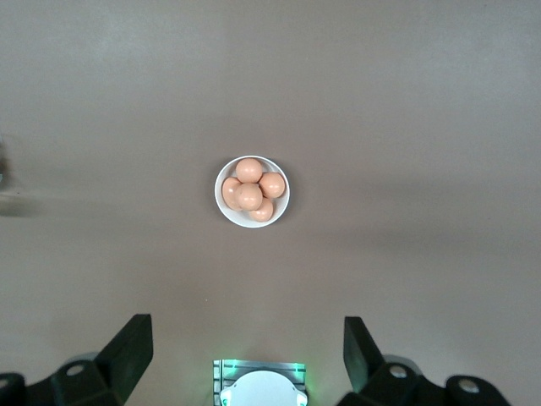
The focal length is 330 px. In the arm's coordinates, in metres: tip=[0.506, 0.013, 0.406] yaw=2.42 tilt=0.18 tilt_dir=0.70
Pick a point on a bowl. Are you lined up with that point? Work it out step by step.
Bowl: pixel (241, 219)
Going straight down, the gripper lands at: (269, 173)
Error right in the picture ≈ -0.047 m
Error up in the picture ≈ -0.078 m
Picture right, in the arm's axes = (cos(yaw), sin(yaw)) = (cos(2.42), sin(2.42)) = (-0.751, 0.661)
Picture up, in the arm's axes = (-sin(yaw), cos(yaw)) = (-0.661, -0.751)
Move = error right × picture right + error up × picture up = -0.047 × (-0.751, 0.661) + (-0.078) × (-0.661, -0.751) = (0.087, 0.028) m
New position = tip + move = (0.506, 0.013) + (0.087, 0.028) = (0.593, 0.041) m
Distance to move = √(0.087² + 0.028²) = 0.091 m
Lined up (within 0.02 m)? 0.091 ≥ 0.02, so no
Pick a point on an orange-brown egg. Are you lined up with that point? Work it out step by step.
Orange-brown egg: pixel (273, 185)
Going straight down, the gripper lands at: (269, 173)
Error right in the picture ≈ 0.007 m
Error up in the picture ≈ -0.017 m
Picture right, in the arm's axes = (cos(yaw), sin(yaw)) = (cos(2.42), sin(2.42)) = (-0.751, 0.661)
Picture up, in the arm's axes = (-sin(yaw), cos(yaw)) = (-0.661, -0.751)
Move = error right × picture right + error up × picture up = 0.007 × (-0.751, 0.661) + (-0.017) × (-0.661, -0.751) = (0.006, 0.017) m
New position = tip + move = (0.506, 0.013) + (0.006, 0.017) = (0.512, 0.030) m
Distance to move = √(0.006² + 0.017²) = 0.018 m
Lined up (within 0.02 m)? 0.018 < 0.02, so yes
